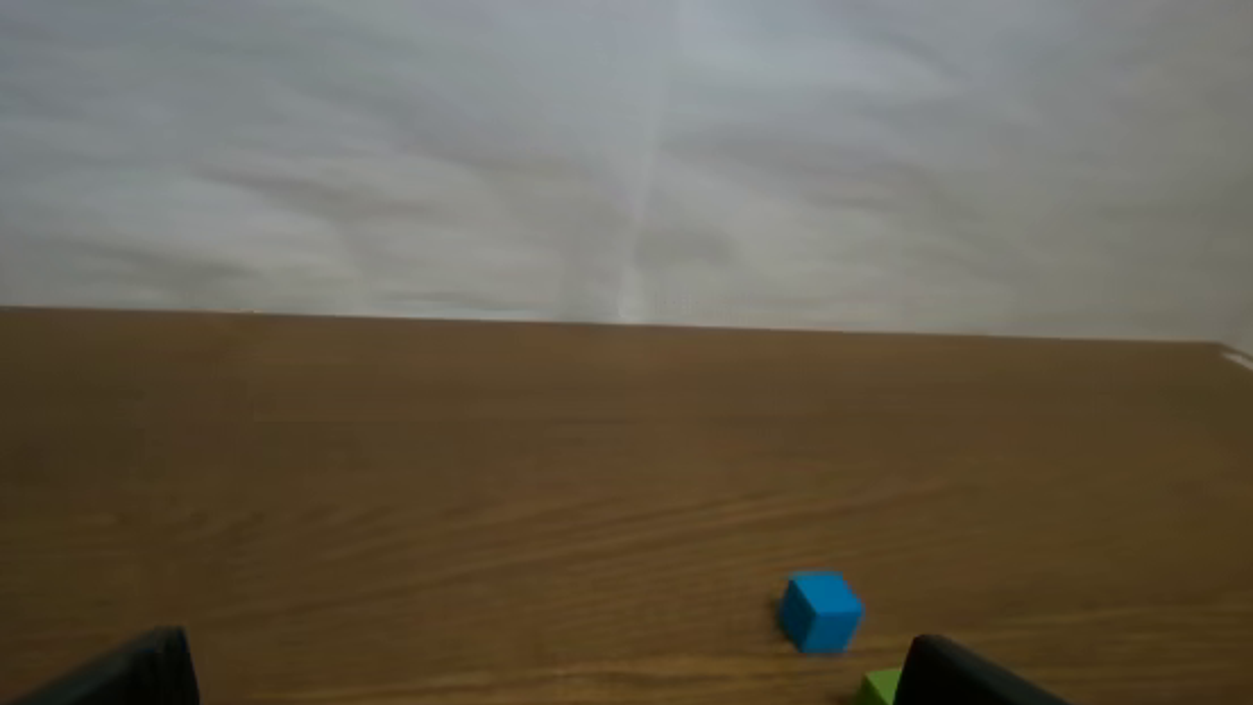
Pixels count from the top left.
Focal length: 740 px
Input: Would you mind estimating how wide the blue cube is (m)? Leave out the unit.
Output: 0.037
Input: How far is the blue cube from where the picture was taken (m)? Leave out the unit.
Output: 0.343
